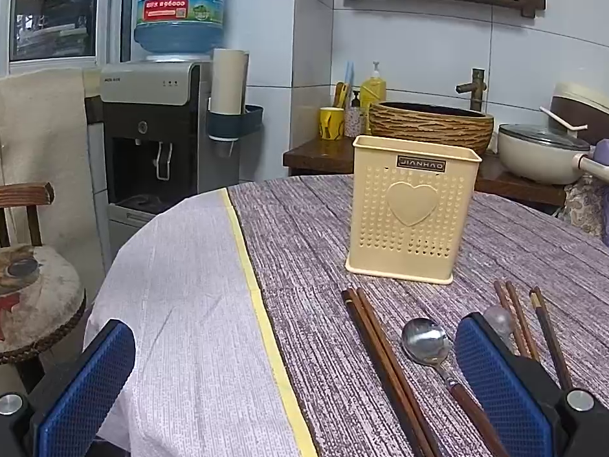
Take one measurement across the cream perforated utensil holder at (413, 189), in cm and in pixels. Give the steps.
Real span ≈ 13.1 cm
Opposite edges: (352, 203), (466, 217)
Span in the image = √((466 − 352)² + (217 − 203)²) = 115 px
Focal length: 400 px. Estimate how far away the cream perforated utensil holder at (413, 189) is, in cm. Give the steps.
Depth = focal length × real span / span in the image = 400 × 13.1 / 115 = 45.6 cm
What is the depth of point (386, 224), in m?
0.44
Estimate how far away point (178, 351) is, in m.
0.32
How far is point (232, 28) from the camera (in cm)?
111.2
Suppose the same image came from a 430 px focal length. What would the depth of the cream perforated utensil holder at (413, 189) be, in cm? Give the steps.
Depth = focal length × real span / span in the image = 430 × 13.1 / 115 = 49.0 cm
